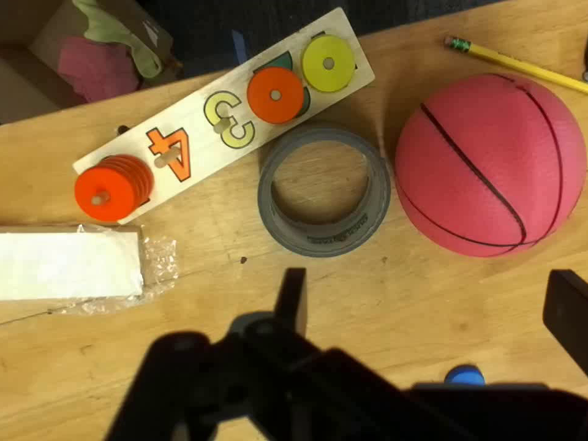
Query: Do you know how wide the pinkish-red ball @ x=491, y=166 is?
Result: Something like 0.112 metres.
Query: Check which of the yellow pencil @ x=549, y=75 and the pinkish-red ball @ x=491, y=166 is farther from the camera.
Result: Farther: the yellow pencil
